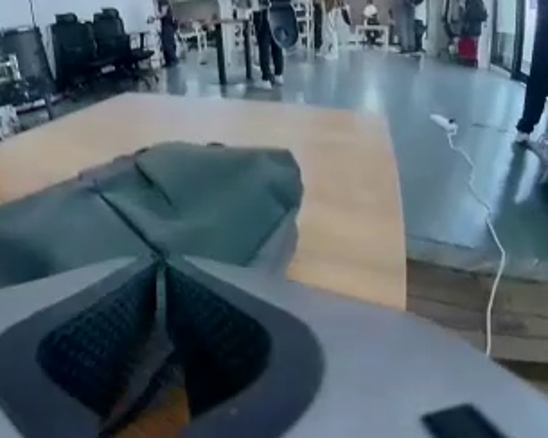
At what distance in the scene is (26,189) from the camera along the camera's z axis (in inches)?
14.89

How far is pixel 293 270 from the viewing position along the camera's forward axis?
1.109 ft

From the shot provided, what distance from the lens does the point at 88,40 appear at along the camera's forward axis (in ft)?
7.80

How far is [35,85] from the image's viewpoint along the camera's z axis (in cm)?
115.3

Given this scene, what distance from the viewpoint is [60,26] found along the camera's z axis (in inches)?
79.01
